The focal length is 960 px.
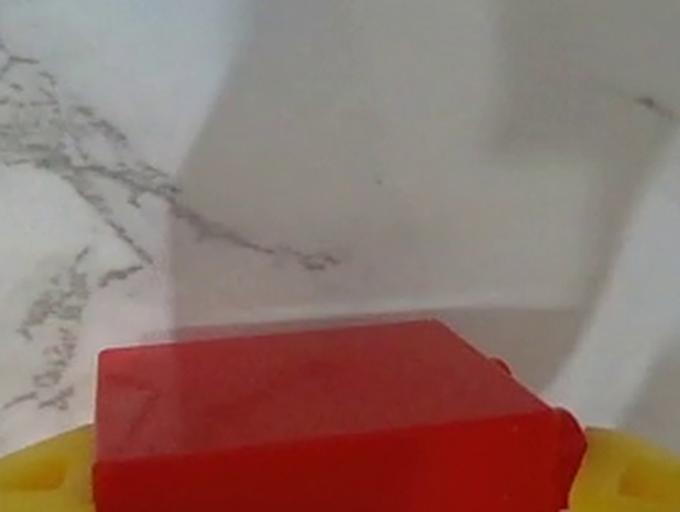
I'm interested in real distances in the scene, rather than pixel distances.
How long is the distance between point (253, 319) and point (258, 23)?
3.4 cm

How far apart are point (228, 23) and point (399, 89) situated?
0.021m

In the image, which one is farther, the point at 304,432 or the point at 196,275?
the point at 196,275

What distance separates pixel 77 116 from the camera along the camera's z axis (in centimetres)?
10.5

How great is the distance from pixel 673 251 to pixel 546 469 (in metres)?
0.047

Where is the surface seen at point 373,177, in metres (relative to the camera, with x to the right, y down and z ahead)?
(0.004, -0.009, 0.111)

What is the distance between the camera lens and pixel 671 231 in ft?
0.386

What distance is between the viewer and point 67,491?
0.081 metres

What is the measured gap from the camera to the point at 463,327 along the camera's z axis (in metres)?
0.116

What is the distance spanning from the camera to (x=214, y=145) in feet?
0.353

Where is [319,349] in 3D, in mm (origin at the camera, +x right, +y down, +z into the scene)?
(-2, 10, 104)

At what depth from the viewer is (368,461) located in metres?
0.079

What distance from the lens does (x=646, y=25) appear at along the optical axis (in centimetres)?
11.3

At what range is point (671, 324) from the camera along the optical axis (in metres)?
0.119

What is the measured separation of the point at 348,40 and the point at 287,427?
4.7 centimetres

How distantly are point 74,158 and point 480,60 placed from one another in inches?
1.87

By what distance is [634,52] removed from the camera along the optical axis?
0.113 m

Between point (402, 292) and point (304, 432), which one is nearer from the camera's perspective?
point (304, 432)

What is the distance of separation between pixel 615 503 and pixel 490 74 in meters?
0.052

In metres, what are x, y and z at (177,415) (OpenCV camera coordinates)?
(-0.014, 0.014, 0.086)

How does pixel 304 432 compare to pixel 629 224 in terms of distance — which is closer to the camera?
pixel 304 432
